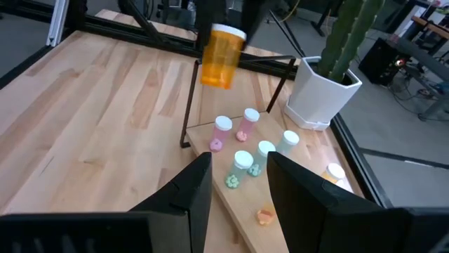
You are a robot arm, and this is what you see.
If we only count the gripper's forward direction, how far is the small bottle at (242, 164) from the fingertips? About 16.5 centimetres
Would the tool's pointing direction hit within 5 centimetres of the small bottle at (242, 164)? No
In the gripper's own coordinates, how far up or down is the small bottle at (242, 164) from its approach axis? Down by 9.7 centimetres
